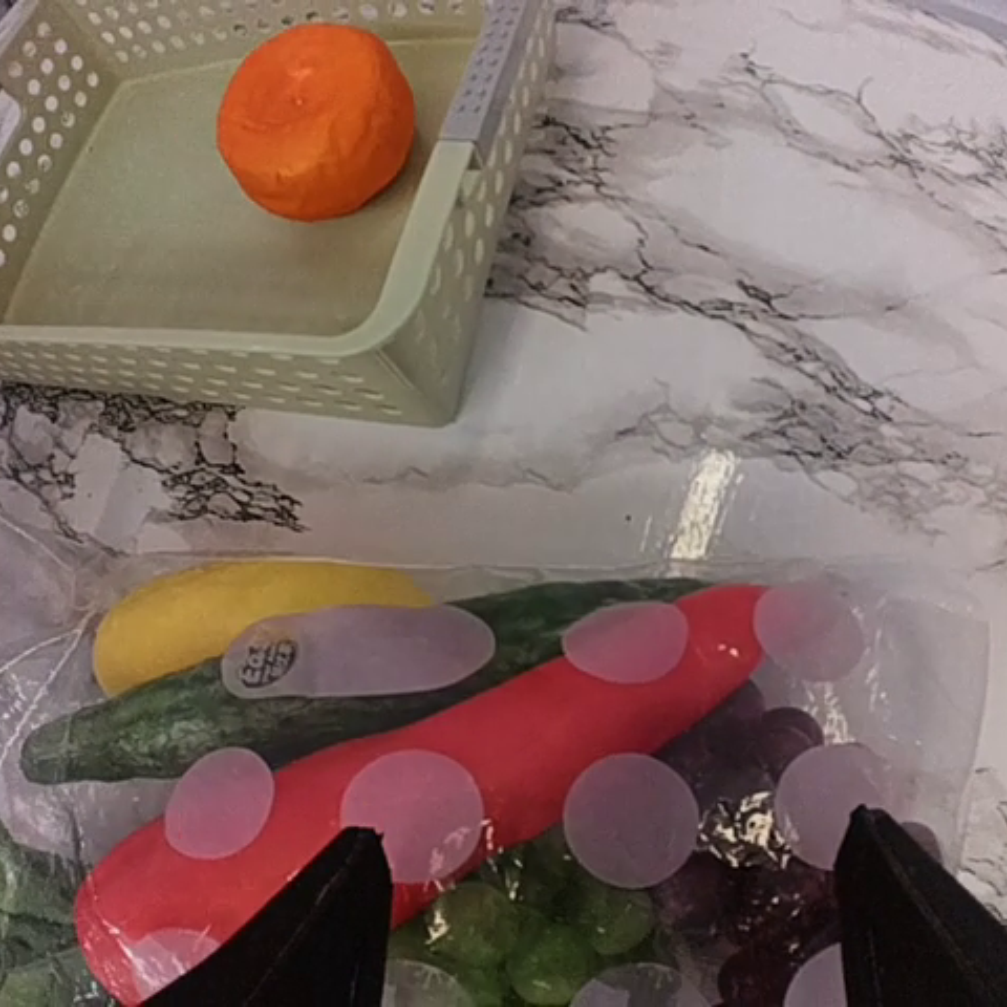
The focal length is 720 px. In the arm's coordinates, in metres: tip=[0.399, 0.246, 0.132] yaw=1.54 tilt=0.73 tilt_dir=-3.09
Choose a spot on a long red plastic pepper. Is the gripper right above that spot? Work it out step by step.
Long red plastic pepper: at (527, 735)
Spot straight below the gripper: (625, 820)
Offset right in the picture ≈ -0.019 m
Offset up in the picture ≈ 0.016 m
Picture right, in the arm's axes = (cos(yaw), sin(yaw)) = (cos(1.54), sin(1.54)) = (0.031, 1.000)
Picture up, in the arm's axes = (-sin(yaw), cos(yaw)) = (-1.000, 0.031)
Move = offset right × picture right + offset up × picture up = -0.019 × (0.031, 1.000) + 0.016 × (-1.000, 0.031) = (-0.017, -0.019) m
Goal = tip + move = (0.399, 0.246) + (-0.017, -0.019) = (0.382, 0.227) m
Distance to move = √((-0.017)² + (-0.019)²) = 0.025 m
Lined up (within 0.02 m)? 0.025 ≥ 0.02, so no
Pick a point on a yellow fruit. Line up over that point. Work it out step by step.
Yellow fruit: at (175, 624)
Spot straight below the gripper: (625, 820)
Offset right in the picture ≈ -0.124 m
Offset up in the picture ≈ 0.038 m
Picture right, in the arm's axes = (cos(yaw), sin(yaw)) = (cos(1.54), sin(1.54)) = (0.031, 1.000)
Picture up, in the arm's axes = (-sin(yaw), cos(yaw)) = (-1.000, 0.031)
Move = offset right × picture right + offset up × picture up = -0.124 × (0.031, 1.000) + 0.038 × (-1.000, 0.031) = (-0.042, -0.123) m
Goal = tip + move = (0.399, 0.246) + (-0.042, -0.123) = (0.357, 0.123) m
Distance to move = √((-0.042)² + (-0.123)²) = 0.130 m
Lined up before moving (within 0.02 m)? 0.130 ≥ 0.02, so no
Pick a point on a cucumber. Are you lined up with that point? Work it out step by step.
Cucumber: at (168, 722)
Spot straight below the gripper: (625, 820)
Offset right in the picture ≈ -0.105 m
Offset up in the picture ≈ 0.013 m
Picture right, in the arm's axes = (cos(yaw), sin(yaw)) = (cos(1.54), sin(1.54)) = (0.031, 1.000)
Picture up, in the arm's axes = (-sin(yaw), cos(yaw)) = (-1.000, 0.031)
Move = offset right × picture right + offset up × picture up = -0.105 × (0.031, 1.000) + 0.013 × (-1.000, 0.031) = (-0.016, -0.105) m
Goal = tip + move = (0.399, 0.246) + (-0.016, -0.105) = (0.383, 0.141) m
Distance to move = √((-0.016)² + (-0.105)²) = 0.106 m
Lined up (within 0.02 m)? 0.106 ≥ 0.02, so no
